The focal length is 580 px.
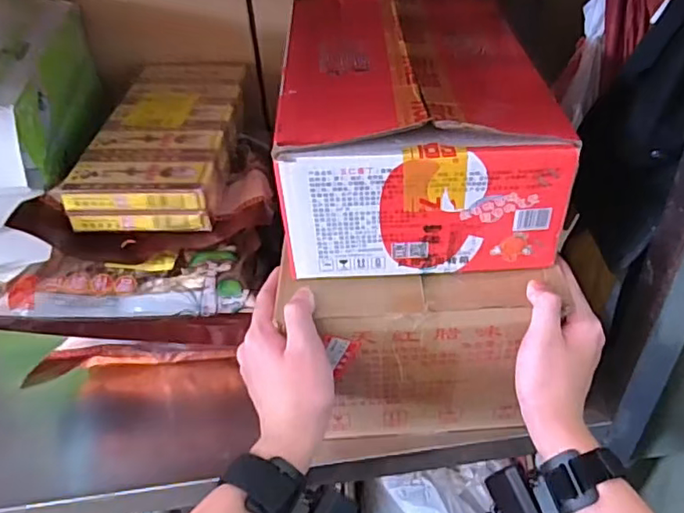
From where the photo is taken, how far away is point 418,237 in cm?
42.7

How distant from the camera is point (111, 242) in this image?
56.5cm

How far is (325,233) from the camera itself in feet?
1.396

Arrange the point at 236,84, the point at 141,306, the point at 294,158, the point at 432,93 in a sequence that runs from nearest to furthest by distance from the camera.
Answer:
the point at 294,158
the point at 432,93
the point at 141,306
the point at 236,84

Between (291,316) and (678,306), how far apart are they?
28.8 centimetres

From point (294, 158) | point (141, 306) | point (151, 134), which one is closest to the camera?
point (294, 158)

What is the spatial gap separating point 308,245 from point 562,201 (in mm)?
190

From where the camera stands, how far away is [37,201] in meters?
0.557

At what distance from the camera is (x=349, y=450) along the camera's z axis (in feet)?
1.738

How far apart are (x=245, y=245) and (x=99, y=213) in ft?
0.439

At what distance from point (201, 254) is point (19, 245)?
0.667 feet

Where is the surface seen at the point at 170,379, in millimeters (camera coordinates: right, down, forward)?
(-172, 124, 618)

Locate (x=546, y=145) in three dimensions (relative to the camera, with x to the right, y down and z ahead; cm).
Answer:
(14.0, -7.6, 37.8)

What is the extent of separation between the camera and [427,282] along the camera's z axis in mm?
452

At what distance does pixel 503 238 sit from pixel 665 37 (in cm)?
19.3

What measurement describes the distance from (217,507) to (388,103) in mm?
283

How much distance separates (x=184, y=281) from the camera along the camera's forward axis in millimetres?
545

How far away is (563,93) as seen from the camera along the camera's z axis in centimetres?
56.5

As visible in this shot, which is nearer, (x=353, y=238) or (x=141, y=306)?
(x=353, y=238)

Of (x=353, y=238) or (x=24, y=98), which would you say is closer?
(x=353, y=238)

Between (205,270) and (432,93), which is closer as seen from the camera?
(432,93)

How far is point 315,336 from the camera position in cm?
41.5

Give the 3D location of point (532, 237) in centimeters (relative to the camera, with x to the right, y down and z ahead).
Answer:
(14.6, -1.5, 42.8)
